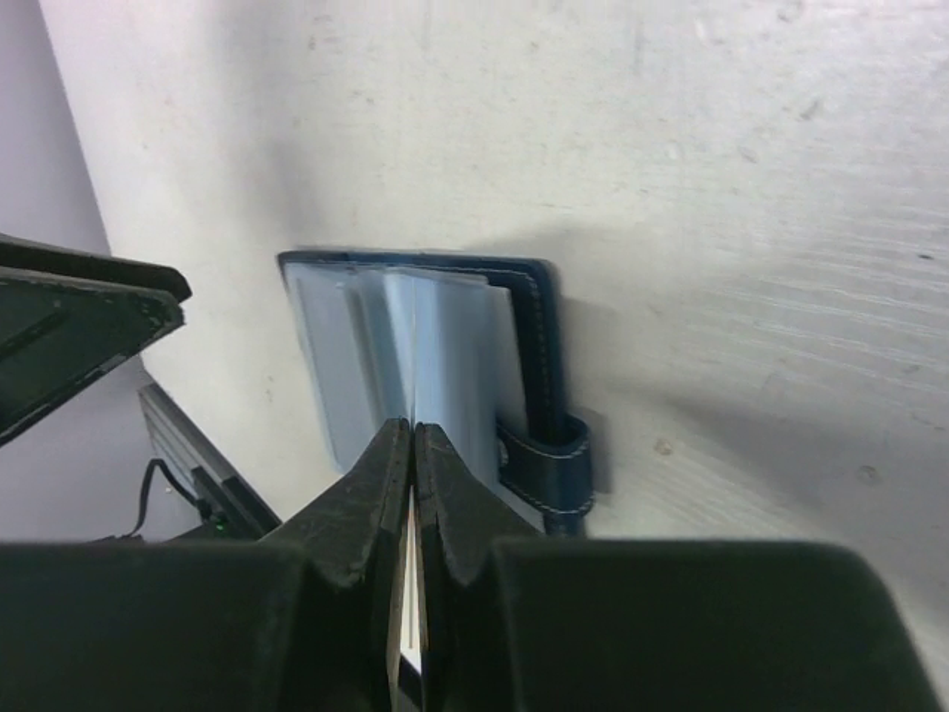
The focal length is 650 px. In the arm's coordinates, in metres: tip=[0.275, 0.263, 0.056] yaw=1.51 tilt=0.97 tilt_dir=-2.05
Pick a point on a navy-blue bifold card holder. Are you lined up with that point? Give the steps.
Navy-blue bifold card holder: pixel (426, 327)
Where the gripper would land if lowered vertically: (535, 377)
Offset right in the picture ≈ -0.043 m
Offset up in the picture ≈ -0.002 m
Picture right, in the arm's axes = (cos(yaw), sin(yaw)) = (cos(1.51), sin(1.51)) = (0.061, 0.998)
Picture up, in the arm's axes = (-sin(yaw), cos(yaw)) = (-0.998, 0.061)
Move = offset right × picture right + offset up × picture up = -0.043 × (0.061, 0.998) + (-0.002) × (-0.998, 0.061) = (-0.001, -0.043) m
Goal = tip + move = (0.275, 0.263) + (-0.001, -0.043) = (0.274, 0.220) m
Length of the move = √((-0.001)² + (-0.043)²) = 0.043 m
Lined up (within 0.02 m)? 0.043 ≥ 0.02, so no
